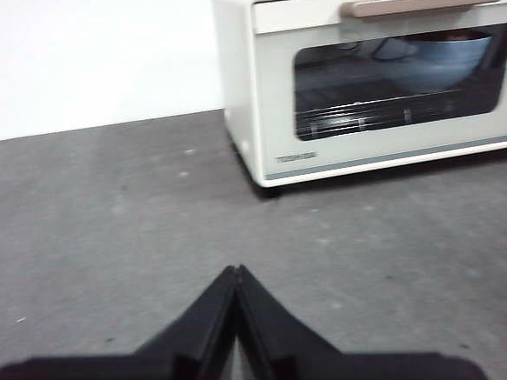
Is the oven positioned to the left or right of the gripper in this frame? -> Right
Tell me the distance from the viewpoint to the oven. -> 14 in
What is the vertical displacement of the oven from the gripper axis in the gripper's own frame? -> 3 in up
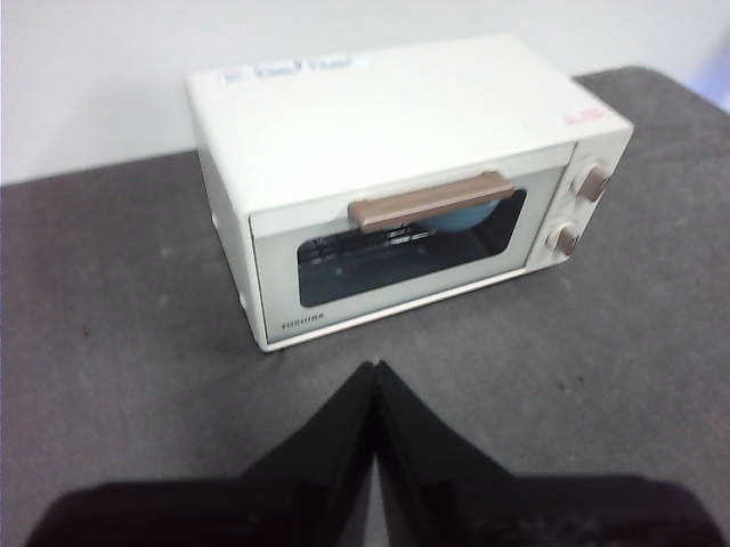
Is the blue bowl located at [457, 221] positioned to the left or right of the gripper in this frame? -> Right
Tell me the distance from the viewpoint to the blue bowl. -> 19 in
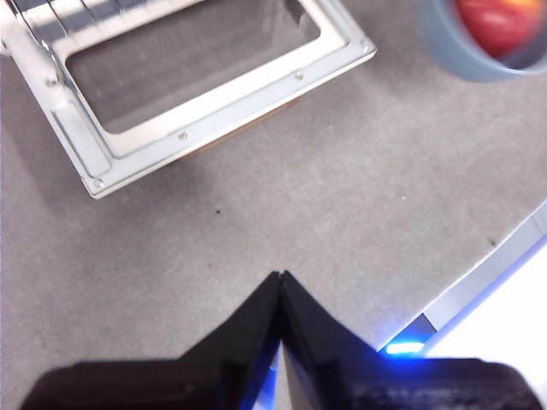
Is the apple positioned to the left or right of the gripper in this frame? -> Right
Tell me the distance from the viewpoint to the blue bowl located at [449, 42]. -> 12 in
